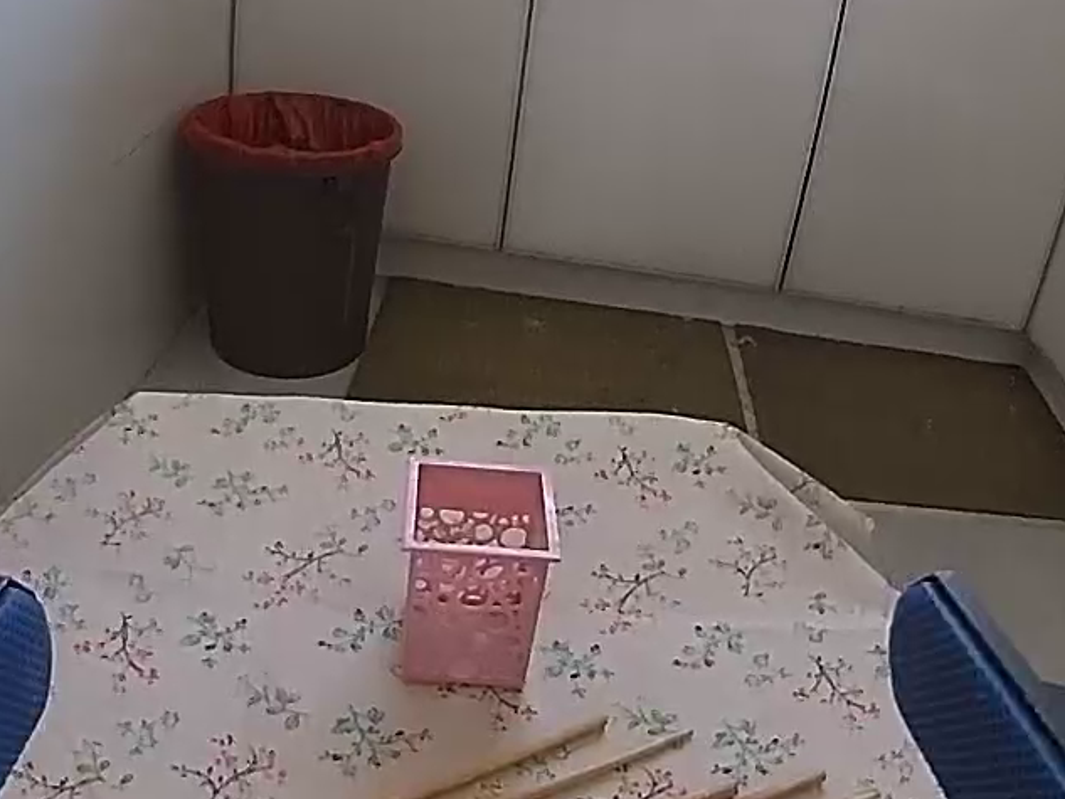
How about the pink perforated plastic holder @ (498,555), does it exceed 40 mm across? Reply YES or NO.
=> YES.
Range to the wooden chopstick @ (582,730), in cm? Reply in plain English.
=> The wooden chopstick @ (582,730) has a depth from the camera of 50.3 cm.
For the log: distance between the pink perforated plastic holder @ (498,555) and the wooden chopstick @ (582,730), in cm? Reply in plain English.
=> A straight line from the pink perforated plastic holder @ (498,555) to the wooden chopstick @ (582,730) would be 11.2 cm long.
